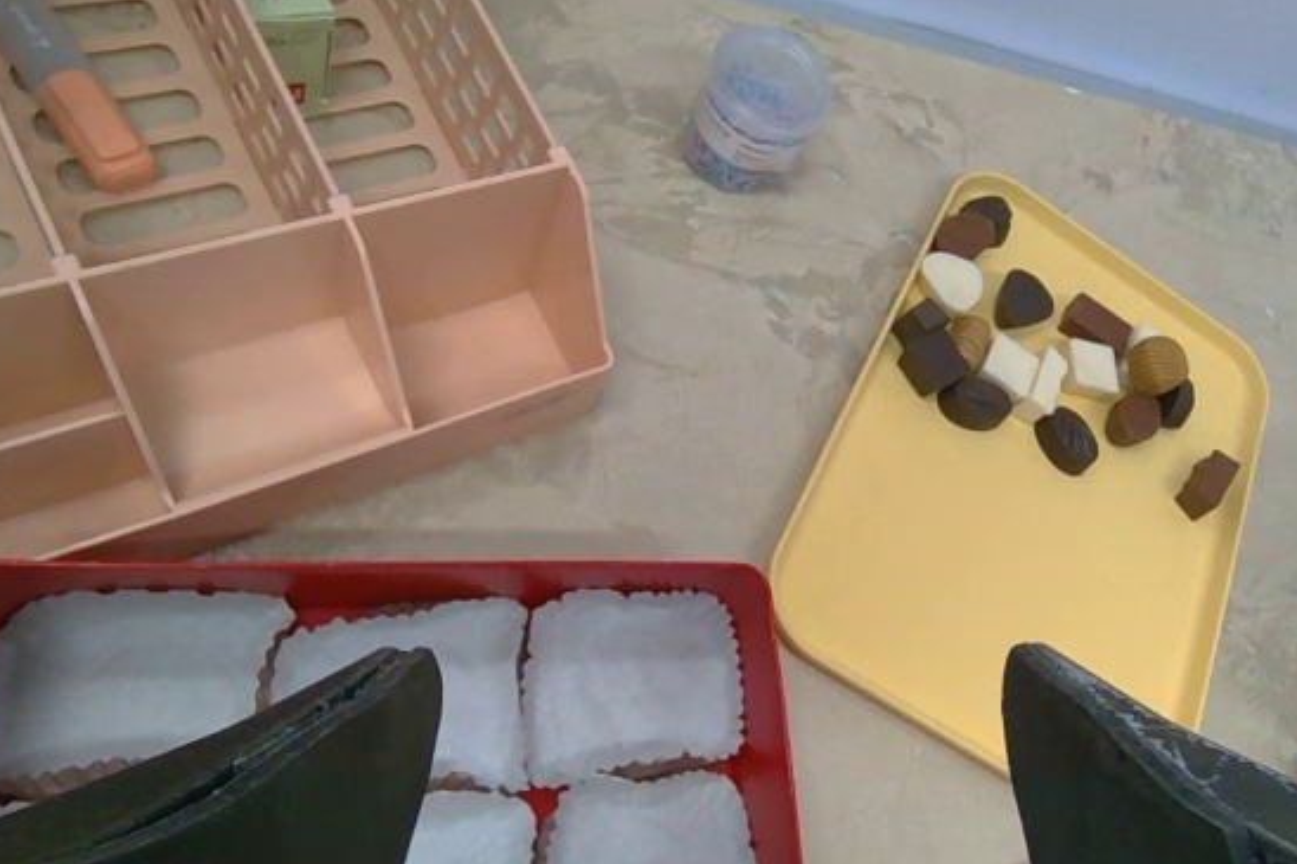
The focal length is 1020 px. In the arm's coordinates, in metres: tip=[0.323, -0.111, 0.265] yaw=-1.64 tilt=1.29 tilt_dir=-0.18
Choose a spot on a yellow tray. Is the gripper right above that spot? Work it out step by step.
Yellow tray: at (952, 552)
Spot straight below the gripper: (500, 839)
Error right in the image ≈ 0.193 m
Error up in the image ≈ 0.137 m
Image right, in the arm's axes = (cos(yaw), sin(yaw)) = (cos(-1.64), sin(-1.64)) = (-0.069, -0.998)
Image up, in the arm's axes = (-sin(yaw), cos(yaw)) = (0.998, -0.069)
Move = error right × image right + error up × image up = 0.193 × (-0.069, -0.998) + 0.137 × (0.998, -0.069) = (0.123, -0.202) m
New position = tip + move = (0.323, -0.111) + (0.123, -0.202) = (0.446, -0.313) m
Distance to move = √(0.123² + (-0.202)²) = 0.237 m
Lined up (within 0.02 m)? 0.237 ≥ 0.02, so no
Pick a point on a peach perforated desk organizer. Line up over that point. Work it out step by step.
Peach perforated desk organizer: at (332, 297)
Spot straight below the gripper: (500, 839)
Error right in the image ≈ -0.084 m
Error up in the image ≈ 0.180 m
Image right, in the arm's axes = (cos(yaw), sin(yaw)) = (cos(-1.64), sin(-1.64)) = (-0.069, -0.998)
Image up, in the arm's axes = (-sin(yaw), cos(yaw)) = (0.998, -0.069)
Move = error right × image right + error up × image up = -0.084 × (-0.069, -0.998) + 0.180 × (0.998, -0.069) = (0.185, 0.071) m
New position = tip + move = (0.323, -0.111) + (0.185, 0.071) = (0.508, -0.040) m
Distance to move = √(0.185² + 0.071²) = 0.198 m
Lined up already (within 0.02 m)? 0.198 ≥ 0.02, so no
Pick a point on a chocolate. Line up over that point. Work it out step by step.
Chocolate: at (1066, 434)
Spot straight below the gripper: (500, 839)
Error right in the image ≈ 0.254 m
Error up in the image ≈ 0.203 m
Image right, in the arm's axes = (cos(yaw), sin(yaw)) = (cos(-1.64), sin(-1.64)) = (-0.069, -0.998)
Image up, in the arm's axes = (-sin(yaw), cos(yaw)) = (0.998, -0.069)
Move = error right × image right + error up × image up = 0.254 × (-0.069, -0.998) + 0.203 × (0.998, -0.069) = (0.185, -0.267) m
New position = tip + move = (0.323, -0.111) + (0.185, -0.267) = (0.508, -0.378) m
Distance to move = √(0.185² + (-0.267)²) = 0.325 m
Lined up already (within 0.02 m)? 0.325 ≥ 0.02, so no
